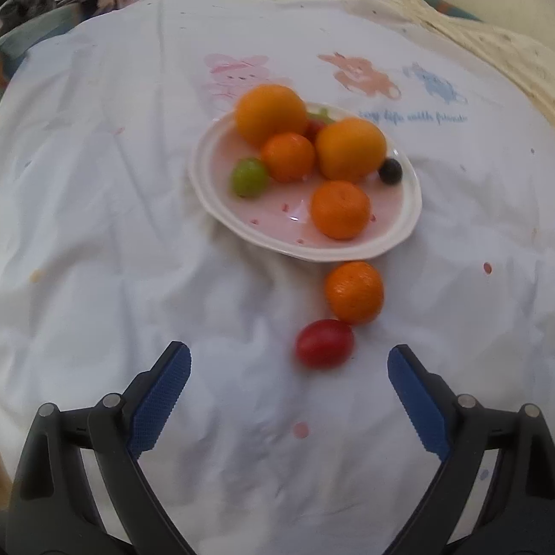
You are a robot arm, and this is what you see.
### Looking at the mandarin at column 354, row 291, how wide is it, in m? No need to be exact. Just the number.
0.04

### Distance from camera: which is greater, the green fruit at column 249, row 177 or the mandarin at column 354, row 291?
green fruit

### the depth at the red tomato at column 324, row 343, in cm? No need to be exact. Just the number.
15

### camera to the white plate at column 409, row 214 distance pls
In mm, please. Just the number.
196

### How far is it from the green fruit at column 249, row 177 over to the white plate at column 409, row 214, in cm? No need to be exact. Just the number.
13

